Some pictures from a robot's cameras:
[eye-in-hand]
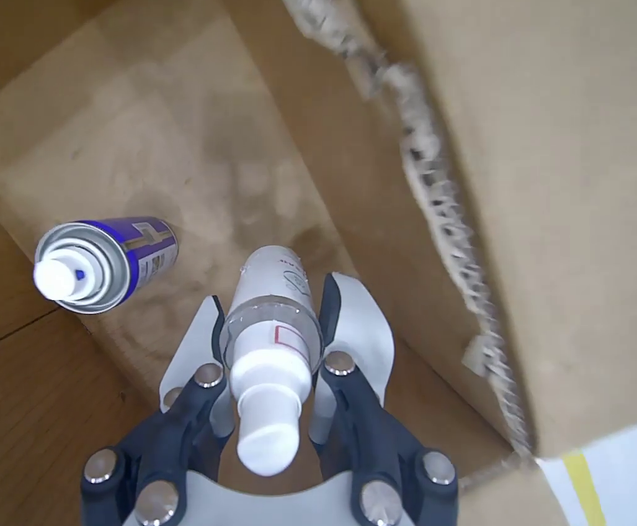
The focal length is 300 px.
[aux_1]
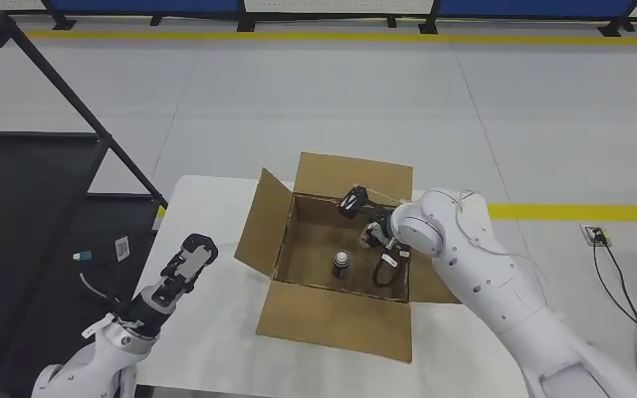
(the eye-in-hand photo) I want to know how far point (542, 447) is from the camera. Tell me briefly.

The camera's distance to point (542, 447) comes out to 11.8 cm.

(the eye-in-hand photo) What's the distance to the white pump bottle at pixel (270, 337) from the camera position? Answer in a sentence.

The depth of the white pump bottle at pixel (270, 337) is 8.7 cm.

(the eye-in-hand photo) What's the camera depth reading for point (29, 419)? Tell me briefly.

Point (29, 419) is at a depth of 14.8 cm.

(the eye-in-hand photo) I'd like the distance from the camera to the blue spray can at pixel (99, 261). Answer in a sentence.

The blue spray can at pixel (99, 261) is at a depth of 12.7 cm.

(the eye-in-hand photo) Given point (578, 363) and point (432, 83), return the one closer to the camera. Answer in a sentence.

Between point (578, 363) and point (432, 83), the one more in the foreground is point (432, 83).

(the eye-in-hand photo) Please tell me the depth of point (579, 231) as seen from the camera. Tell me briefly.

Point (579, 231) sits 9.9 cm from the camera.

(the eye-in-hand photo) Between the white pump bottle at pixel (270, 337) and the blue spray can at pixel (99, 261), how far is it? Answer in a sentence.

The direct distance between the blue spray can at pixel (99, 261) and the white pump bottle at pixel (270, 337) works out to 9.8 cm.

